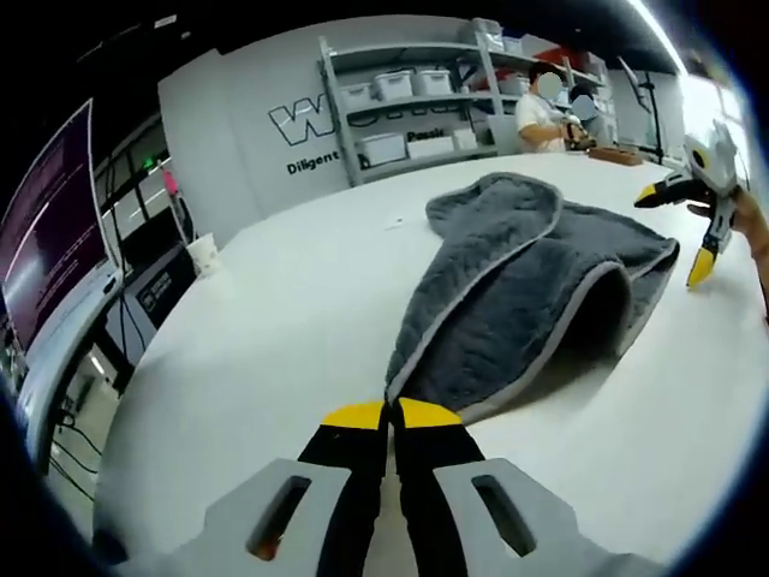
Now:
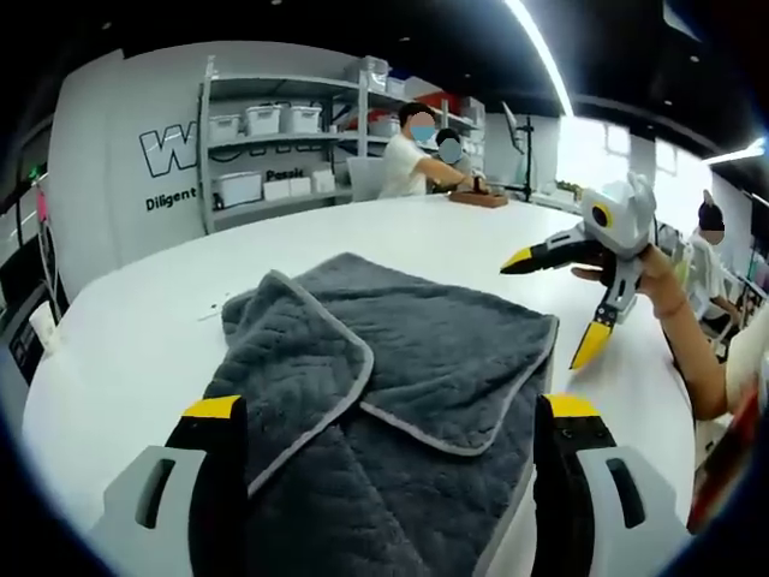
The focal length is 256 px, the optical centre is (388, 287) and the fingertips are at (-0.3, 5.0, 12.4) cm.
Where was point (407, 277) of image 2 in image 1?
[566, 202]
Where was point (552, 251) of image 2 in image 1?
[670, 188]
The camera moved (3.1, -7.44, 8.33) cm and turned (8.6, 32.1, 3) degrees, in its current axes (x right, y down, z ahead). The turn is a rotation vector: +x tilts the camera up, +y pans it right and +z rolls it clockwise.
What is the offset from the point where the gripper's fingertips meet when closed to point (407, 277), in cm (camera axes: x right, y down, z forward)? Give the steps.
In image 1: (566, 202)
Lens distortion: too large to triangulate
Depth: about 36.9 cm
Right of the camera = (x - centre x) * depth / focal length = (407 - 388) * 36.9 / 256 = 2.7 cm
Down from the camera = (y - centre y) * depth / focal length = (277 - 287) * 36.9 / 256 = -1.4 cm
Offset = (right, down, depth) - fingertips = (2.7, -1.4, 36.9) - (-0.3, 5.0, 12.4) = (3.0, -6.4, 24.5) cm
Between the fingers? no
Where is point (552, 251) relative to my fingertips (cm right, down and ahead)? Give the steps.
In image 1: (670, 188)
Lens distortion: too large to triangulate
Depth: about 26.2 cm
Right of the camera: about 19.8 cm
Down from the camera: about -4.3 cm
Offset = (right, down, depth) - fingertips = (19.8, -4.3, 26.2) - (-0.3, 5.0, 12.4) = (20.1, -9.3, 13.8) cm
Between the fingers? no
